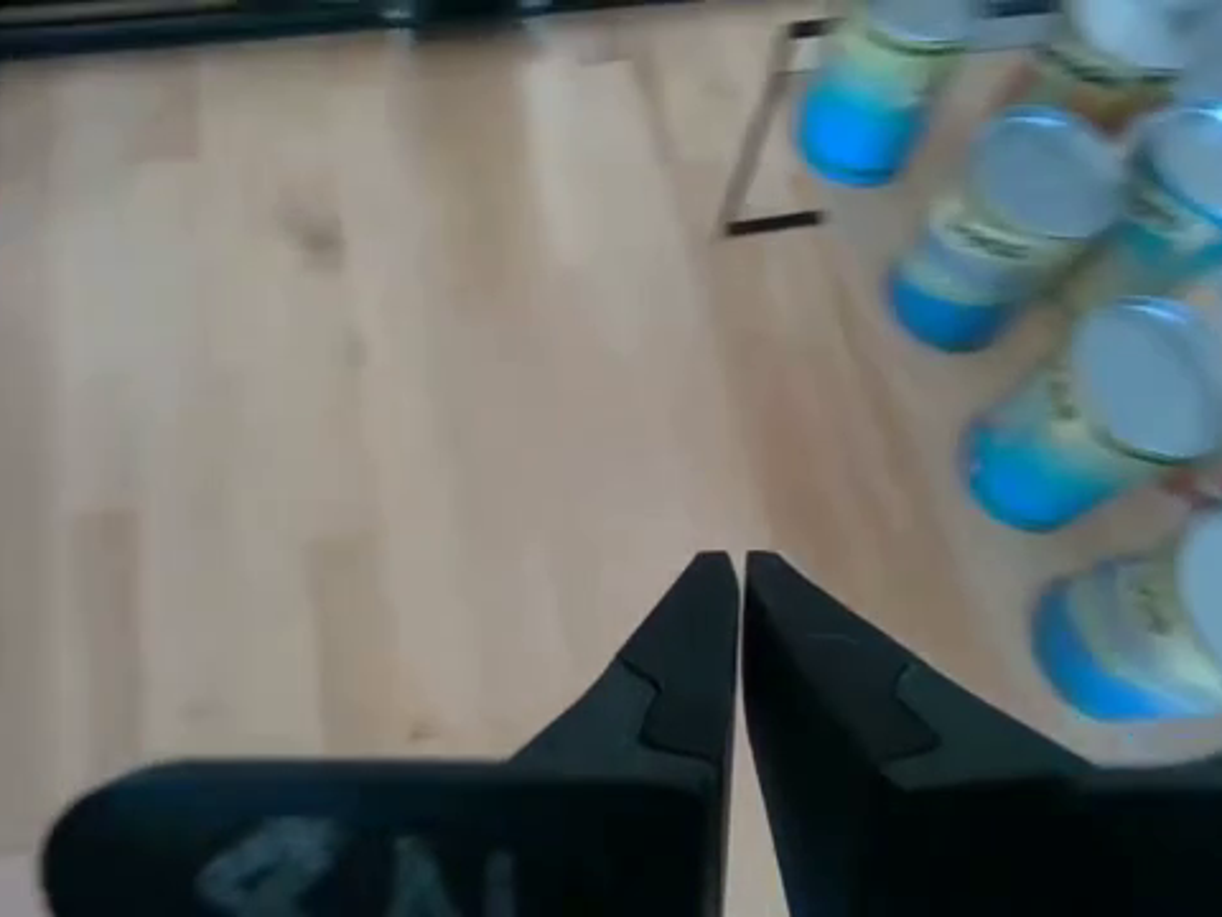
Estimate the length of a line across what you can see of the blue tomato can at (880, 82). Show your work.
Actual size ≈ 5.7 cm
Opposite edges: (825, 55), (925, 104)
Size in pixels = √((925 − 825)² + (104 − 55)²) = 111 px
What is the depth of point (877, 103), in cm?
40.4
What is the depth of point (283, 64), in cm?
62.9
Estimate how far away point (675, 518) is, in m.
0.526
